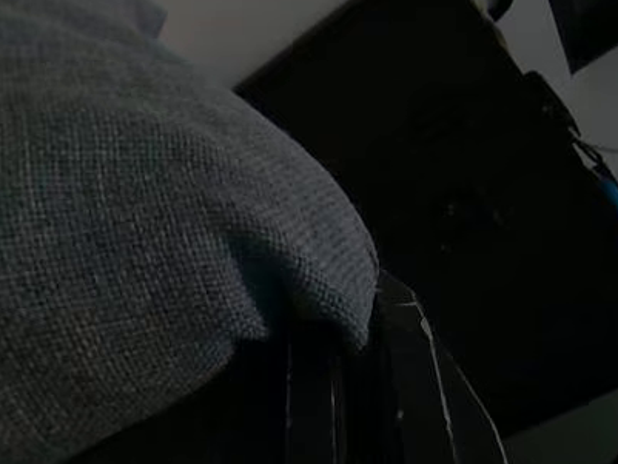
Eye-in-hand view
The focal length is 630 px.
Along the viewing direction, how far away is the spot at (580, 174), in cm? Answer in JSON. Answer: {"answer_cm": 84.9}
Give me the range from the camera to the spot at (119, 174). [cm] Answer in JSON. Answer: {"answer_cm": 6.7}
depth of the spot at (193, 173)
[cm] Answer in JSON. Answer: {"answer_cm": 7.0}
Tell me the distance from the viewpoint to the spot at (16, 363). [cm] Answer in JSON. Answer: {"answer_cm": 6.3}
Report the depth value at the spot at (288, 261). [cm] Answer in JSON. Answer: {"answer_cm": 7.2}
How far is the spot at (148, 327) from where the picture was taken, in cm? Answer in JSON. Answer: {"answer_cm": 6.6}
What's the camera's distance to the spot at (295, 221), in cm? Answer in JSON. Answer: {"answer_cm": 7.4}
